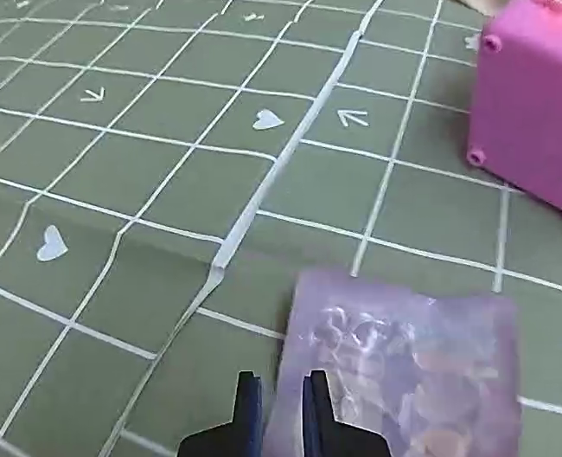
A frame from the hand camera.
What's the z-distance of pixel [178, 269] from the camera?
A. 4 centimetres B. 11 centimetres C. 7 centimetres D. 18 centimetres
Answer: D. 18 centimetres
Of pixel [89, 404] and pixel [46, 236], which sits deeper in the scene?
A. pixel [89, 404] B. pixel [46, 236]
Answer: B. pixel [46, 236]
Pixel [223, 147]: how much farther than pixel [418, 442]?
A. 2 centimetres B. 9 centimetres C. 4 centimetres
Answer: B. 9 centimetres
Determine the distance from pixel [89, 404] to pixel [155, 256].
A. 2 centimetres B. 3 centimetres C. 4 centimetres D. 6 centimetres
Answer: D. 6 centimetres
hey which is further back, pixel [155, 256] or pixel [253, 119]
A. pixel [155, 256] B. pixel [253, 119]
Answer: B. pixel [253, 119]
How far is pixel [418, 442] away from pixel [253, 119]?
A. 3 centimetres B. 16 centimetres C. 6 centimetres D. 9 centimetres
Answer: B. 16 centimetres
